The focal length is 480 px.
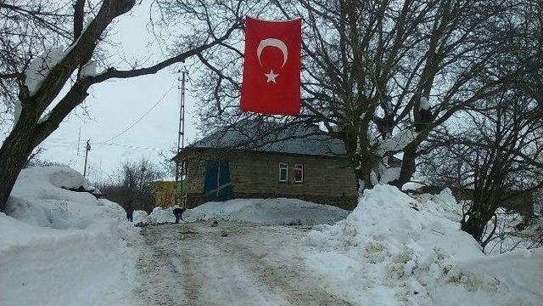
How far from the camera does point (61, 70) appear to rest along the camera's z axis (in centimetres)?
847

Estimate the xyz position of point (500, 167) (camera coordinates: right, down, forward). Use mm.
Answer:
(3474, 213, 7246)

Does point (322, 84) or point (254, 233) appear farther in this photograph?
point (322, 84)

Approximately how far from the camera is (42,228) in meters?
7.61

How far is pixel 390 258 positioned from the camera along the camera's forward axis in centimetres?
785

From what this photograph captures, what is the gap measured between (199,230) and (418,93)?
7.16m

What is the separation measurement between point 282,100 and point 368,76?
3.47m

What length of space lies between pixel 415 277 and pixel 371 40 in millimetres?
8138

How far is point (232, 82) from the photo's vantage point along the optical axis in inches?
662

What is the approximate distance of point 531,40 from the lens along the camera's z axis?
9.75 meters

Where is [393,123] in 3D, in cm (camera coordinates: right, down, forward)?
(451, -108, 1767)

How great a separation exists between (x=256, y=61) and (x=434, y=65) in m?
7.04

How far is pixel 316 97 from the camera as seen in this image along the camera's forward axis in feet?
57.7

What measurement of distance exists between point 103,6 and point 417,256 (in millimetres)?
7144

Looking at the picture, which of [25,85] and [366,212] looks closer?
[25,85]

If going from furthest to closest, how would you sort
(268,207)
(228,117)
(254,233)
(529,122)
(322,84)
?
1. (268,207)
2. (228,117)
3. (322,84)
4. (254,233)
5. (529,122)

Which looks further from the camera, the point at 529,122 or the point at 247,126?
the point at 247,126

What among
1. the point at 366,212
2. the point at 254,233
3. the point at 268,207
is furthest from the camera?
the point at 268,207

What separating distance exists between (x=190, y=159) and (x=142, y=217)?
21.4ft

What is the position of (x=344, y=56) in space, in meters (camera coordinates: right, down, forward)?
(2.08, -2.76, 13.65)

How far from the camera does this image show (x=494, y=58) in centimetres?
1404

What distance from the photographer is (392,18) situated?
36.3ft

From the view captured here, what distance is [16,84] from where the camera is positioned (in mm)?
10781
